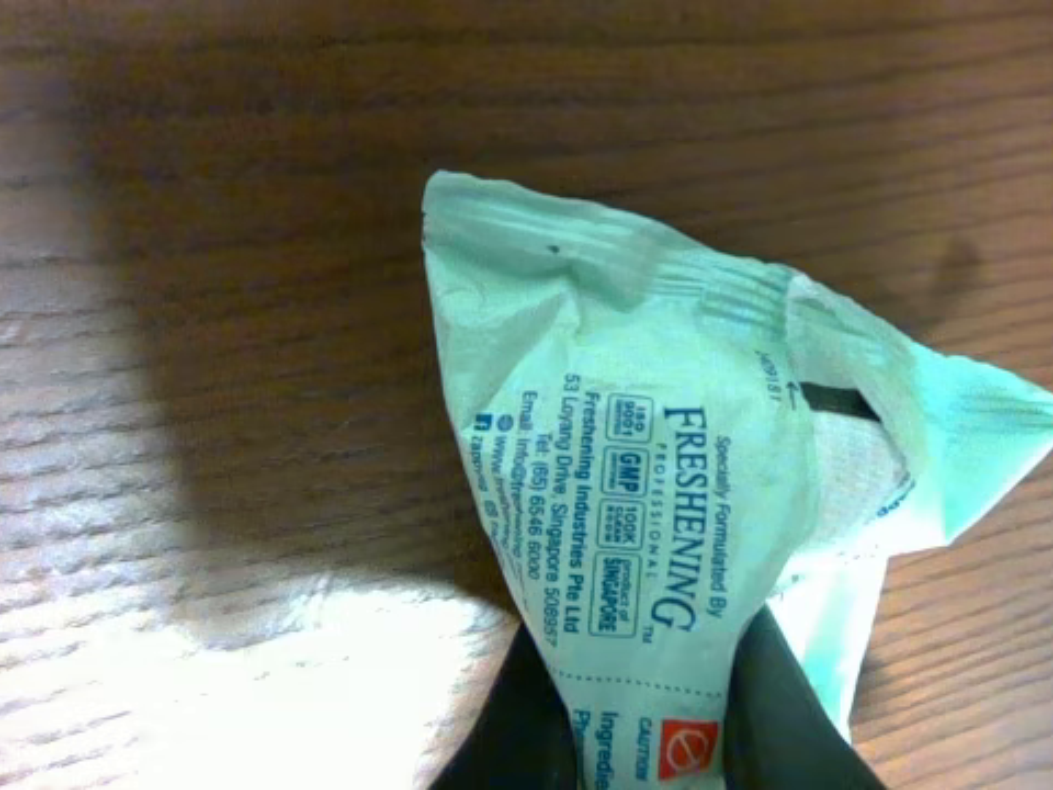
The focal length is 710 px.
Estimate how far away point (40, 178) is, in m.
0.067
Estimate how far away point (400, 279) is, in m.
0.080
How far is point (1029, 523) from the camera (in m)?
0.130
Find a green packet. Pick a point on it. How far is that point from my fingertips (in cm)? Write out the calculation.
Where the fingertips would meet: at (621, 653), depth ≈ 9.5 cm
Green packet: at (725, 446), depth ≈ 7.6 cm
Ahead = object depth - fingertip depth = 7.6 - 9.5 = -1.9 cm
Right of the fingertips ≈ 1.1 cm
Down from the fingertips ≈ -2.9 cm
Distance = √(ahead² + right² + down²) = √((-1.9)² + 1.1² + (-2.9)²) = 3.6 cm
